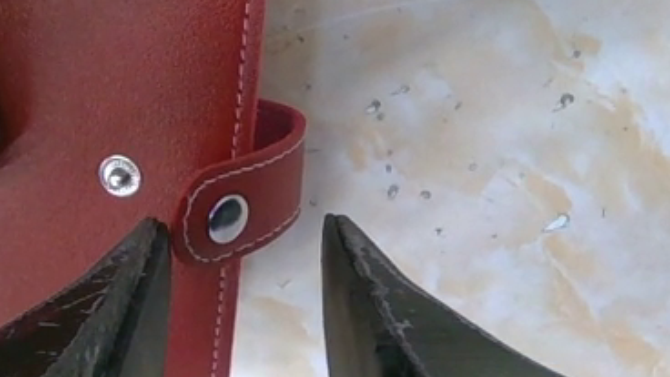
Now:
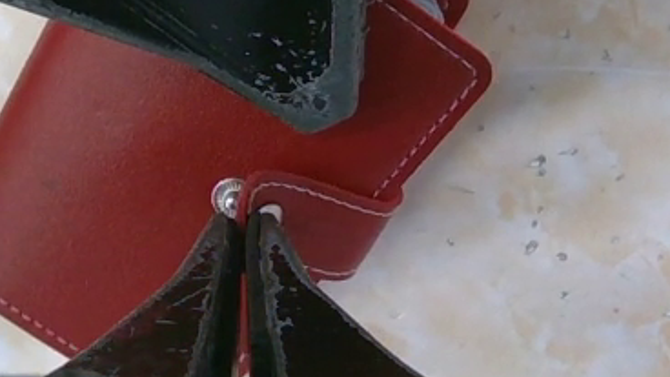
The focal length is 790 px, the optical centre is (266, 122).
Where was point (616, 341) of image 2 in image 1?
[503, 266]
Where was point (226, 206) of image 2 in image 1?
moved
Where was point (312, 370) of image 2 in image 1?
on the gripper
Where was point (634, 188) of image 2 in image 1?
[475, 113]
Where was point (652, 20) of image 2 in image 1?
out of view
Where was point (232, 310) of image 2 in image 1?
on the gripper
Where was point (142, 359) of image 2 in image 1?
on the gripper
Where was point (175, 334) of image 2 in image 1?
on the gripper
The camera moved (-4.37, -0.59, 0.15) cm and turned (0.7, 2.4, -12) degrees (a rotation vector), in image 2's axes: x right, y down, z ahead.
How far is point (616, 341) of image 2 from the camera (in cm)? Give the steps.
Same point in image 1: (503, 266)
Lens distortion: small
With the camera's turn undone = (503, 266) rotated by (-0.7, -2.4, 12) degrees = (433, 317)
Parallax in x = 433 − 616 = -183 px
Pixels from centre = 433 − 266 = 167 px
Depth = (focal length × move right − pixels from centre × move ahead) ÷ parallax = (790 × (-4.37) − 167 × 0.15) ÷ (-183) = (-3452.3 − 25.05) ÷ (-183) = -3477.35 ÷ (-183) = 19.0 cm
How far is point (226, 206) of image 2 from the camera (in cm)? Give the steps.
Same point in image 1: it moved, so can't triangulate
Depth ≈ 15.6 cm
